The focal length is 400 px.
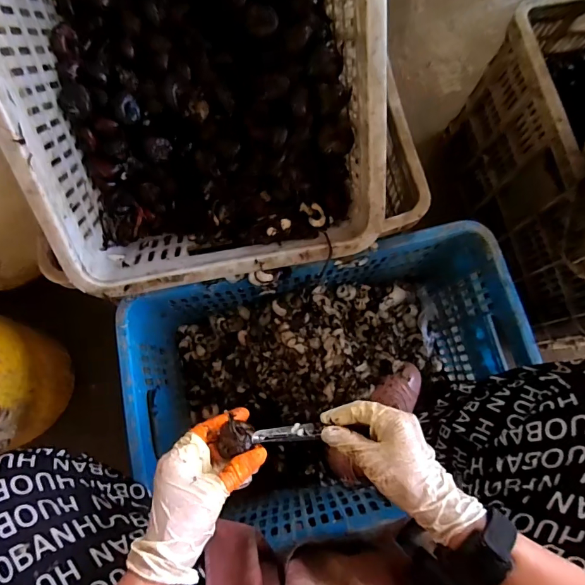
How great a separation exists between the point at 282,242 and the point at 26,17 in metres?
0.35

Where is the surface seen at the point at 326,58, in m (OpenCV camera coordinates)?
(0.037, -0.249, 0.424)

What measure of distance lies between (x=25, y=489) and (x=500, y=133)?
0.85m

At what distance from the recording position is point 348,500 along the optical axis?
0.53 meters

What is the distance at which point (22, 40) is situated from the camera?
39.2cm

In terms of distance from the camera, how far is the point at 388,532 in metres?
0.43

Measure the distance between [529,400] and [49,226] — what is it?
522 mm

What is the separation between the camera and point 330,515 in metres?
0.50

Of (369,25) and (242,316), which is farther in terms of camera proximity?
(242,316)

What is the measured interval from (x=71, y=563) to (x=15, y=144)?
0.38m

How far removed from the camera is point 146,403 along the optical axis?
19.78 inches

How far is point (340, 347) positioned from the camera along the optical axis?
641 mm

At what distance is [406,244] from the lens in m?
0.54

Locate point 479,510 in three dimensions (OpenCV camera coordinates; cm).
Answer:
(15.4, 18.0, 32.9)

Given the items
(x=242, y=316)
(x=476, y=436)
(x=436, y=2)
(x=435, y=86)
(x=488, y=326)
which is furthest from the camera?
(x=436, y=2)

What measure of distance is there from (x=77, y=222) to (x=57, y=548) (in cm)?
32.3

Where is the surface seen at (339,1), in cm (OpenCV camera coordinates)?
(4.9, -30.4, 41.5)

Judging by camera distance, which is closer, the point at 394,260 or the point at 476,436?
the point at 476,436

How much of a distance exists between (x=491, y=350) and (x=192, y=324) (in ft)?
1.60

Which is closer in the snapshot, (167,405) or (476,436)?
(476,436)

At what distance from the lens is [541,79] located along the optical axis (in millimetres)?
579

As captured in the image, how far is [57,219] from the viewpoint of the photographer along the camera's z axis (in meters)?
0.40

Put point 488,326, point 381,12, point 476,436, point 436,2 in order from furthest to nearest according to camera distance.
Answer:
point 436,2 → point 488,326 → point 476,436 → point 381,12
